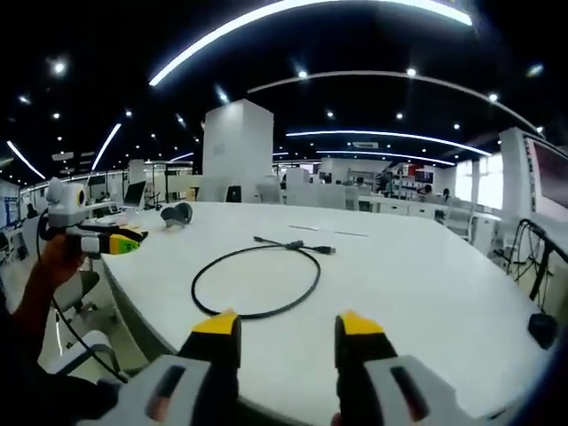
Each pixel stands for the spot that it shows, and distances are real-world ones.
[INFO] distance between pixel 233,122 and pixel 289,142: 10.3 ft
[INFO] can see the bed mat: no
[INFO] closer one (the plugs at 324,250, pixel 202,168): the plugs at 324,250
